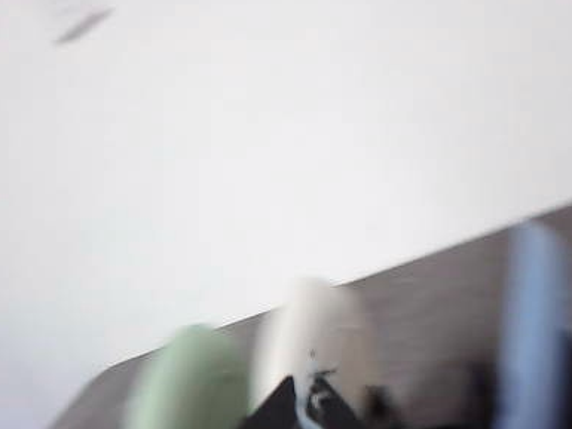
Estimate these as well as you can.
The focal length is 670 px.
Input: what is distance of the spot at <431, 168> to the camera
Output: 32.3 inches.
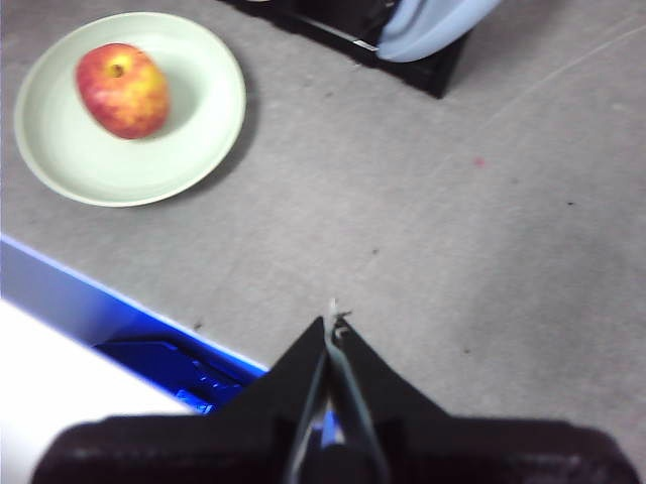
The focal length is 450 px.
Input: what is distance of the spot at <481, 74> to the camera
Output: 18.1 inches.
